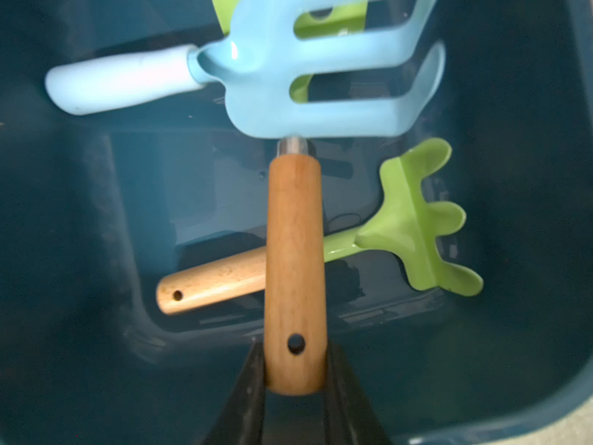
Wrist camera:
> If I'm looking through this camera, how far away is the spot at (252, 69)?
The spot at (252, 69) sits about 12.6 cm away.
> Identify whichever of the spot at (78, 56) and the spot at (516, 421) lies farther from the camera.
Probably the spot at (78, 56).
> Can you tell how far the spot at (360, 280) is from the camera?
Its depth is about 15.0 cm.
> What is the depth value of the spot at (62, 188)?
Somewhere near 13.3 cm.
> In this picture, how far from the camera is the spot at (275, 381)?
Approximately 7.9 cm.
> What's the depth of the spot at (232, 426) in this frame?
I'd say 6.1 cm.
